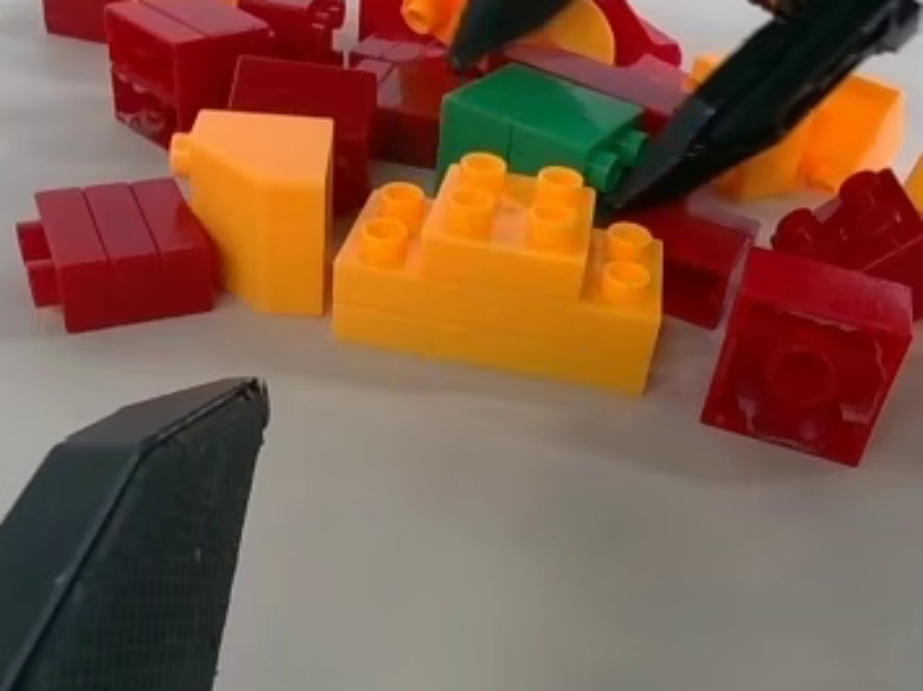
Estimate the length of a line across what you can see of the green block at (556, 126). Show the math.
True size ≈ 4.7 cm
Edge pixels: (440, 114), (647, 137)
Size in the image = √((647 − 440)² + (137 − 114)²) = 208 px
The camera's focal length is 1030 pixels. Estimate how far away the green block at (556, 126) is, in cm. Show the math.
Distance from the camera = focal length × true size ÷ size in the image = 1030 × 4.7 ÷ 208 = 23.3 cm
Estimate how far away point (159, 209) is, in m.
0.205
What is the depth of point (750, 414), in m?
0.198
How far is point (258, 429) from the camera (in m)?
0.100
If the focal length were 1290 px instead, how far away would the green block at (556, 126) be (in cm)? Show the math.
Distance from the camera = focal length × true size ÷ size in the image = 1290 × 4.7 ÷ 208 = 29.1 cm
